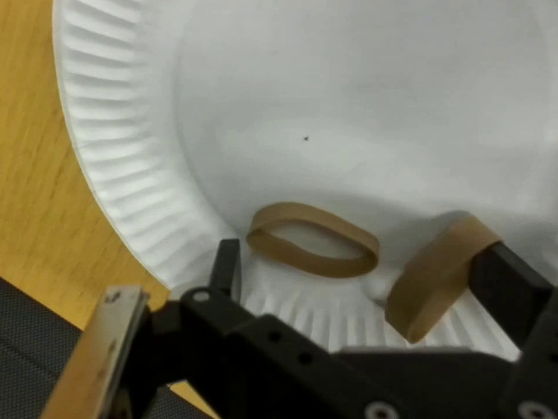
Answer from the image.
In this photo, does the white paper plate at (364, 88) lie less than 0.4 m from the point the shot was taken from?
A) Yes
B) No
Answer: A
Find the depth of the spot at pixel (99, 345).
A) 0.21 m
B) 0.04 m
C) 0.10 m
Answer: C
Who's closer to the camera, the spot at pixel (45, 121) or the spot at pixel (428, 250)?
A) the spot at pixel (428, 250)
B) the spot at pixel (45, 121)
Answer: A
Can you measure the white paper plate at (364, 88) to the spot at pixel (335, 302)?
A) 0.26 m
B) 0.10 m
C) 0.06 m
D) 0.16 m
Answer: B
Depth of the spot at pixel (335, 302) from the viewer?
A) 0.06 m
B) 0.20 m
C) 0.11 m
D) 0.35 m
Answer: B
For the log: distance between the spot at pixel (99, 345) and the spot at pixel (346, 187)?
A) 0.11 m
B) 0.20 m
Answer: A
